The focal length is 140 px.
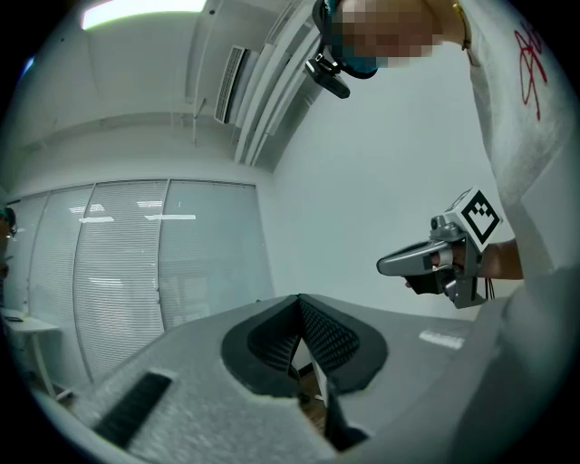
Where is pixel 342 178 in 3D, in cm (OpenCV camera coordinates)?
(40.2, -42.6, 101.5)

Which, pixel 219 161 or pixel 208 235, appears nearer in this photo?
pixel 208 235

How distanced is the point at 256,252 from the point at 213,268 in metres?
0.519

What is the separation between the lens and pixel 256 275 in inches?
59.36

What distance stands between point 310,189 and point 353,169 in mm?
516

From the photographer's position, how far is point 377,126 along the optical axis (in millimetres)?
715

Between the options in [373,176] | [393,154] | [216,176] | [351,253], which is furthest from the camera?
[216,176]

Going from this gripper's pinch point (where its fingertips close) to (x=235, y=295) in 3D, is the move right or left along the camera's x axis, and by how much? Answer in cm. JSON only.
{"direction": "left", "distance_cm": 60.7}

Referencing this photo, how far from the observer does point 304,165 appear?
1.441 meters

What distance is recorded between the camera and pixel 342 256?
101.1 centimetres

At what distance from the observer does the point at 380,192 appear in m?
0.760

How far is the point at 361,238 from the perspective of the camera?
87.8cm

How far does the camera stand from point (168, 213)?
1.239 m

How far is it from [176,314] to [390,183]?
2.033 metres

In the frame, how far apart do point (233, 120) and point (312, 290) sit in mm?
2304

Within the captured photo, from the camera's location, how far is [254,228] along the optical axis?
1.714m

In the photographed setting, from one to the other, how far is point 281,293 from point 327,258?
762 millimetres

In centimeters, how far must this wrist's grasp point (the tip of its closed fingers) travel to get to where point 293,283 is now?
158.3

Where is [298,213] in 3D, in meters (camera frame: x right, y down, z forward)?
(0.078, -0.204, 1.532)

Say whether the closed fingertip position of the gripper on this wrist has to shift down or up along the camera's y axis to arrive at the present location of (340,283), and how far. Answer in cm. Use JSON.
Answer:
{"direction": "down", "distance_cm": 35.6}

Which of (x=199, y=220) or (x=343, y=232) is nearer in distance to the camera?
(x=343, y=232)

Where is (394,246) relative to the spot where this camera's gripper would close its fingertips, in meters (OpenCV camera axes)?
(0.588, 0.032, 0.572)

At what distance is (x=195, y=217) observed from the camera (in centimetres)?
138.9

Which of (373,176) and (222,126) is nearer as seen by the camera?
(373,176)

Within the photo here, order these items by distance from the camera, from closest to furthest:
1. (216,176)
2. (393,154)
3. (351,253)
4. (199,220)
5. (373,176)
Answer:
(393,154), (373,176), (351,253), (199,220), (216,176)

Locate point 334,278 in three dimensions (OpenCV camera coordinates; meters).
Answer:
(0.353, 0.387, 1.058)

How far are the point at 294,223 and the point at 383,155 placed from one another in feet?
3.622
